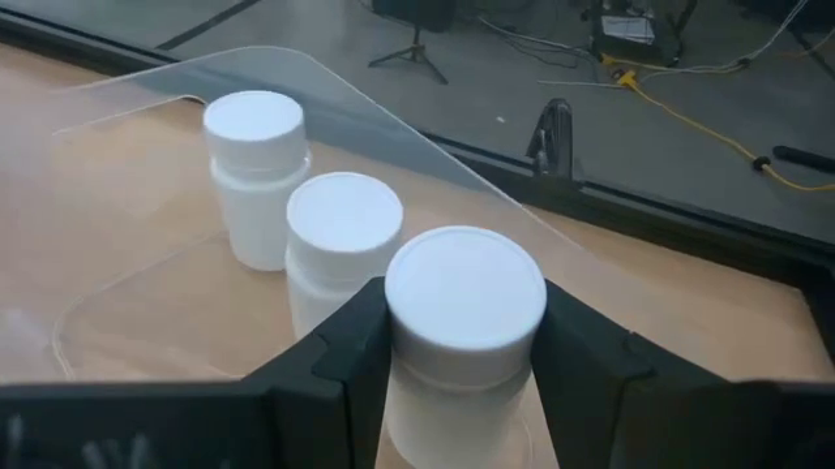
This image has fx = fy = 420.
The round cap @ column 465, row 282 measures 32 mm across.
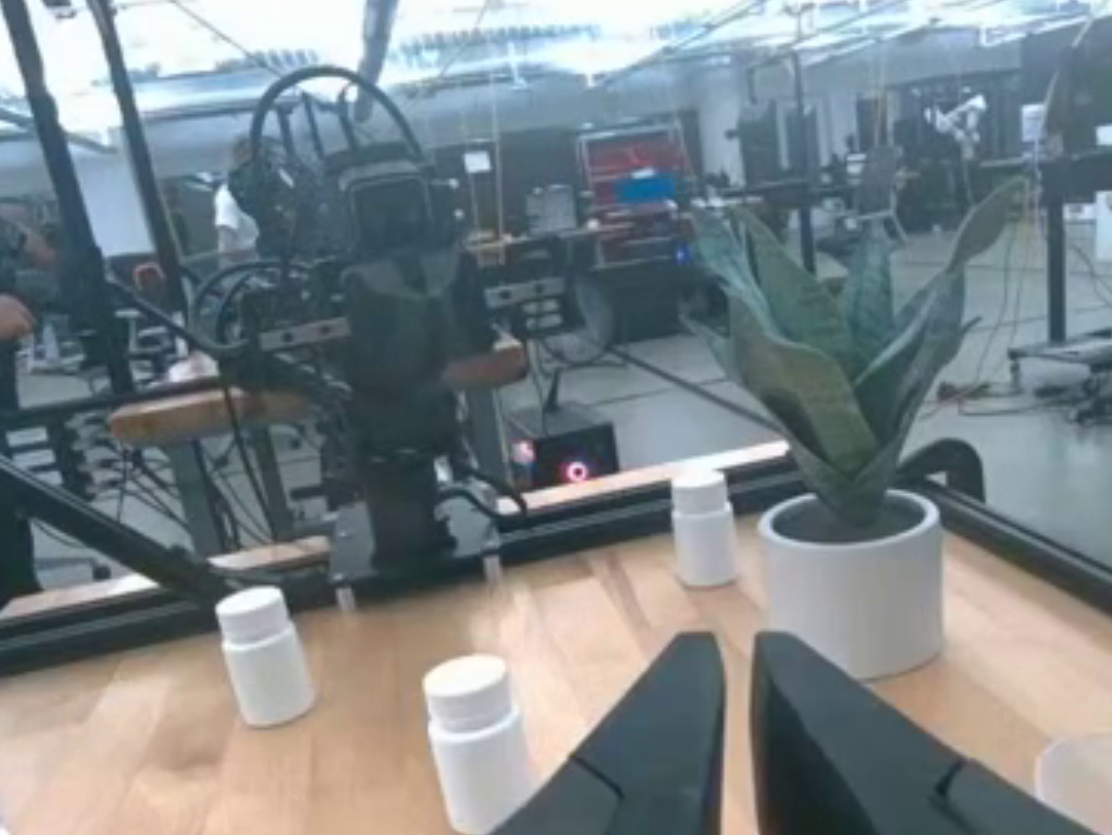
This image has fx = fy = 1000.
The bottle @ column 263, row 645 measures 38 mm across.
